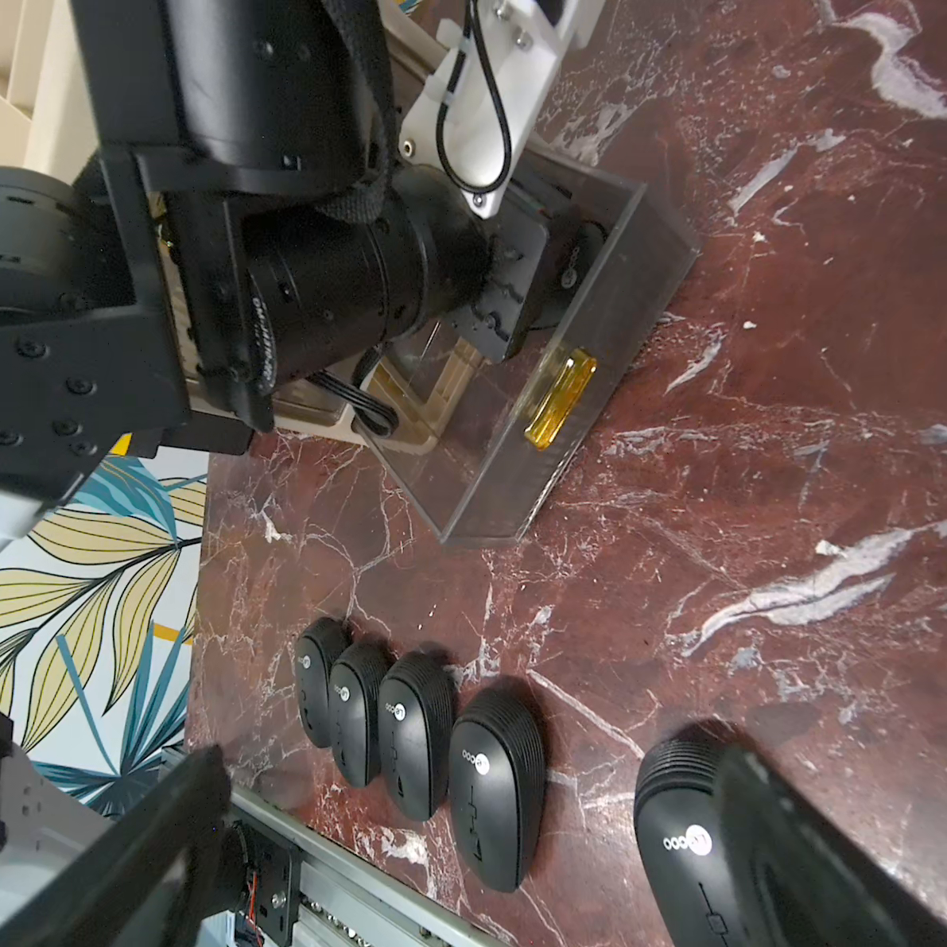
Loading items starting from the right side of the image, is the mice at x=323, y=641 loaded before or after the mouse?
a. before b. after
b.
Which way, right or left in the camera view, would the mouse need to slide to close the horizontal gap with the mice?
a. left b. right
a.
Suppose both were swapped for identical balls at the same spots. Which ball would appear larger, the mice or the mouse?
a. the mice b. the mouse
b.
